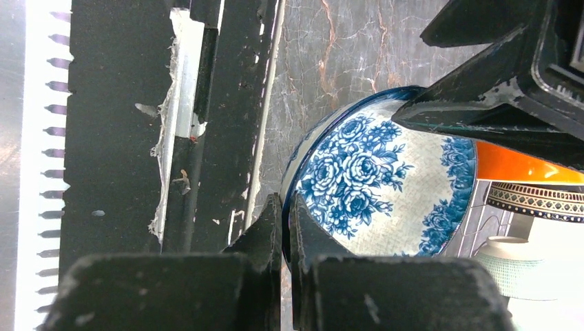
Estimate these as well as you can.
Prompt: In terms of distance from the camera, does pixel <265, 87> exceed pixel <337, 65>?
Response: no

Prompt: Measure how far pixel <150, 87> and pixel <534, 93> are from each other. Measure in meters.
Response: 0.169

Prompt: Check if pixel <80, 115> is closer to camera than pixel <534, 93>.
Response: no

